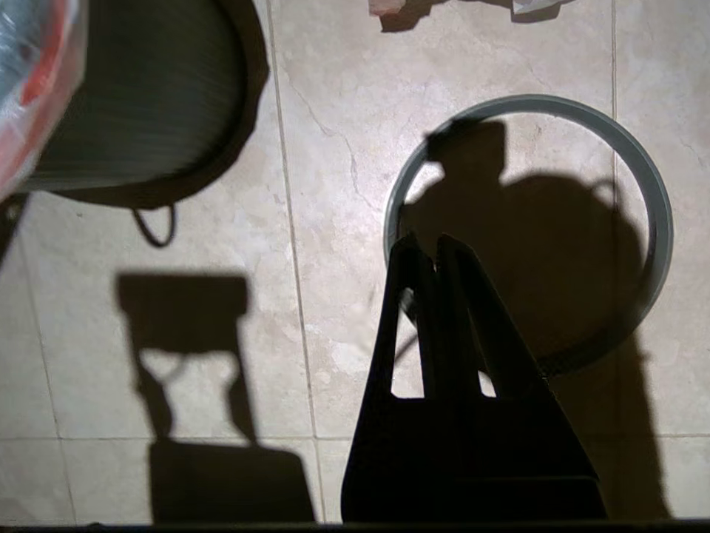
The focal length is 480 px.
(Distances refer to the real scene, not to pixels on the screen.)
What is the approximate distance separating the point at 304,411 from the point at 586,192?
0.35 metres

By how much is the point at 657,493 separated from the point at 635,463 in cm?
3.8

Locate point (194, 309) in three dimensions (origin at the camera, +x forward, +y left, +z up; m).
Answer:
(0.516, 0.166, -0.045)

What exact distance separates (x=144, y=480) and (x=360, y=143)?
0.45 meters

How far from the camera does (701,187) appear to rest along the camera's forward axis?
39.1 centimetres

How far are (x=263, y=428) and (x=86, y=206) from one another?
29.8cm

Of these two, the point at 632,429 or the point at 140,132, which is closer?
the point at 140,132

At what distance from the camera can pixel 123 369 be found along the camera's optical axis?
547mm

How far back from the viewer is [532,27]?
1.322 ft

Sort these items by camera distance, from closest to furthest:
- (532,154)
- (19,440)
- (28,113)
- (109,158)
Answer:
(28,113) < (109,158) < (532,154) < (19,440)

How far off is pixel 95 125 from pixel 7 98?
0.08 metres

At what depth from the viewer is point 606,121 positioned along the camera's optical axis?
1.273 ft

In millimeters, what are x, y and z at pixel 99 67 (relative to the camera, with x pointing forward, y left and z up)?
(274, 139, 109)

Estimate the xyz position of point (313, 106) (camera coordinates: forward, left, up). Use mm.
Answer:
(455, 39, 150)

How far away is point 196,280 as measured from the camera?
1.675 ft

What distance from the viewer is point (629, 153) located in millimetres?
397

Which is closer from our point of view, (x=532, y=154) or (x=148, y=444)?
(x=532, y=154)

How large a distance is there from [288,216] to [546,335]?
0.27 meters

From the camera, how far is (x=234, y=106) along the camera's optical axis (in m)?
0.45

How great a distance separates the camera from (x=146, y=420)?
0.55 metres

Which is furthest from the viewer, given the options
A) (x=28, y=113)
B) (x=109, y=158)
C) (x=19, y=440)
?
(x=19, y=440)

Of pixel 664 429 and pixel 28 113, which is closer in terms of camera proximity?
pixel 28 113

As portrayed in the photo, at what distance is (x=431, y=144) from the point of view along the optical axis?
1.429 feet
